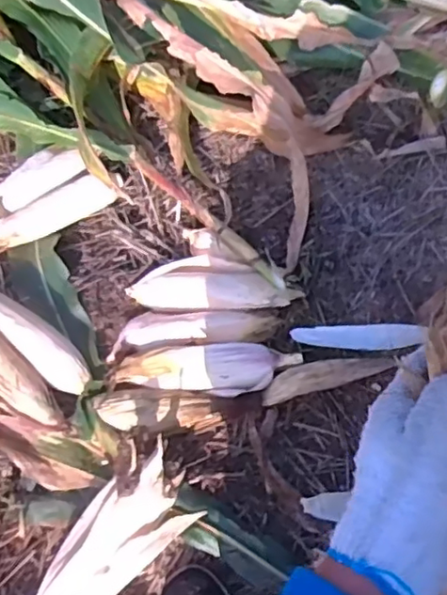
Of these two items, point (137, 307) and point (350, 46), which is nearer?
point (137, 307)

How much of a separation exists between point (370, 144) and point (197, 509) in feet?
2.246

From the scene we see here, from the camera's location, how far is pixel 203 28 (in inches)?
45.17

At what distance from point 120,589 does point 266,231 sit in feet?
1.825

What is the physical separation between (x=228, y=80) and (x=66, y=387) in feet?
1.743

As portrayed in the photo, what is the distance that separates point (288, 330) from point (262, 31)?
0.556 metres

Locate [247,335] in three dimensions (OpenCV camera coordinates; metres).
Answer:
(0.035, 0.054, 0.890)

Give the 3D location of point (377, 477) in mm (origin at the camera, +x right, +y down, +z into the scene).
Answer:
(77, 90, 308)

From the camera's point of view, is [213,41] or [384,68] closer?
[384,68]

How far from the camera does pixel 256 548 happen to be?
770mm

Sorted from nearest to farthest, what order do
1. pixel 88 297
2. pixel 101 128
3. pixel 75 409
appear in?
pixel 75 409, pixel 88 297, pixel 101 128

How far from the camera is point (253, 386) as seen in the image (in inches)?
33.61

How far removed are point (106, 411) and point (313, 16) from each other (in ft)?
2.477

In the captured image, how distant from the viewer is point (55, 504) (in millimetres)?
860

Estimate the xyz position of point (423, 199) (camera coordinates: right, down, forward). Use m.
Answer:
(0.326, -0.159, 1.003)

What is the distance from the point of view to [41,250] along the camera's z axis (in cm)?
101.8

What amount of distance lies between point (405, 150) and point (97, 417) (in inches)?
26.84

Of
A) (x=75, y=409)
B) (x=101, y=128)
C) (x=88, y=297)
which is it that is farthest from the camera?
(x=101, y=128)

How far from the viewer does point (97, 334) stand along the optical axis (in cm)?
96.4

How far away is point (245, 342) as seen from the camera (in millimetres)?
882

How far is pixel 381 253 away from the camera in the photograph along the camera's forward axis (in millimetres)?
956

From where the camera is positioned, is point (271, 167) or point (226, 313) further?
point (271, 167)

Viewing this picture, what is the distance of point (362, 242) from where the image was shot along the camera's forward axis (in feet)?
3.150
